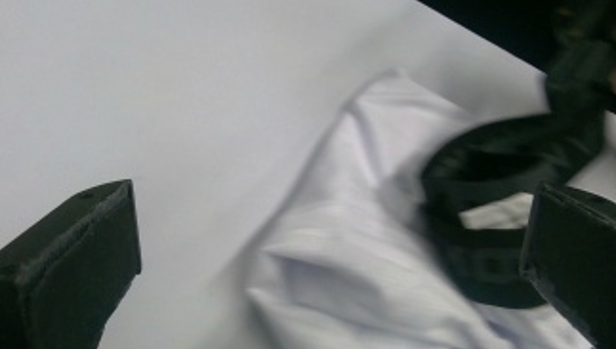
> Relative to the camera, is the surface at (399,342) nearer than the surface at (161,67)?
Yes
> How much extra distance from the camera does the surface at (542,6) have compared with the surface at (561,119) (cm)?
23.6 cm
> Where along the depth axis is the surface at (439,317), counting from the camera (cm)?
16.1 cm
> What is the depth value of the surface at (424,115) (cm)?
30.3 cm
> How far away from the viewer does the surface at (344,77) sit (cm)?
30.4 cm
